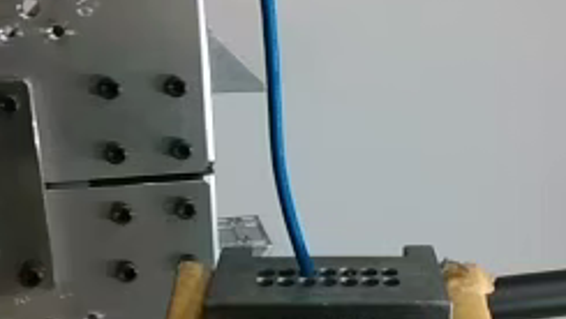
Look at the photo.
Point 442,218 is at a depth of 0.48 metres.
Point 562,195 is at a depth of 0.50 metres.
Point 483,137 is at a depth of 0.48 metres.
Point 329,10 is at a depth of 0.44 metres.
